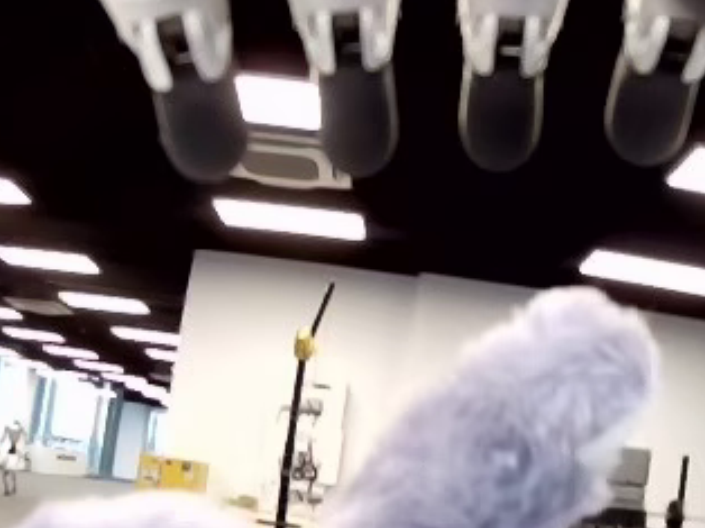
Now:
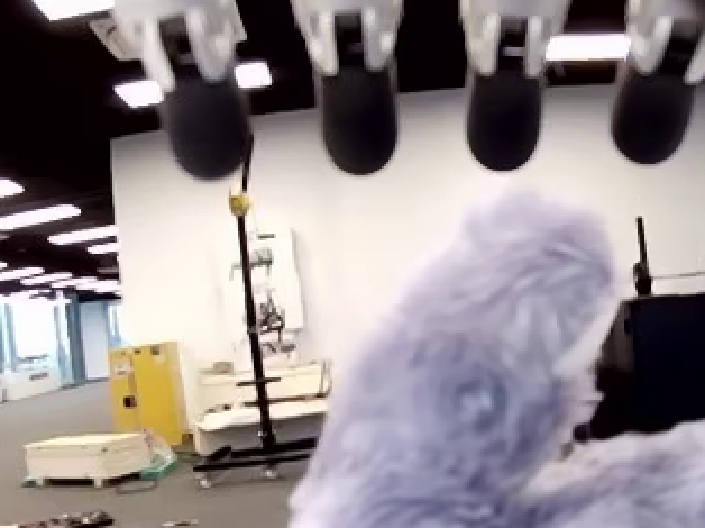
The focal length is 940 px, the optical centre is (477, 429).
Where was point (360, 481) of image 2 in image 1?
[386, 501]
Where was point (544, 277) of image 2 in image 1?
[588, 368]
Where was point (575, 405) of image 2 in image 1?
[588, 497]
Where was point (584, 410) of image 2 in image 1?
[594, 504]
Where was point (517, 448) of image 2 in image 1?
[528, 514]
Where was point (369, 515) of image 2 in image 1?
out of view
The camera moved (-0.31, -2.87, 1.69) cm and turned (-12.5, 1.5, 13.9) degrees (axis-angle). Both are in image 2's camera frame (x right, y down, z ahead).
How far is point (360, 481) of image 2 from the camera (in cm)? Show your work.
In image 1: (386, 501)
Lens distortion: small
With the camera's turn undone = (386, 501) rotated by (12.5, -1.5, -13.9) degrees = (356, 320)
Shift in y = 320 - 481 = -161 px
Pixels from centre = 320 - 429 = -109 px
Depth = (focal length × move down - pixels from centre × move ahead) / shift = (940 × (-2.87) - (-109) × 1.69) / (-161) = (-2697.8 - (-184.21)) / (-161) = -2513.59 / (-161) = 15.6 cm
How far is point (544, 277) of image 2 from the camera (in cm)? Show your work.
In image 1: (588, 368)
Lens distortion: small
With the camera's turn undone = (588, 368) rotated by (12.5, -1.5, -13.9) degrees = (523, 135)
Shift in y = 135 - 277 = -142 px
Pixels from centre = 135 - 429 = -294 px
Depth = (focal length × move down - pixels from centre × move ahead) / shift = (940 × (-2.87) - (-294) × 1.69) / (-142) = (-2697.8 - (-496.86)) / (-142) = -2200.94 / (-142) = 15.5 cm
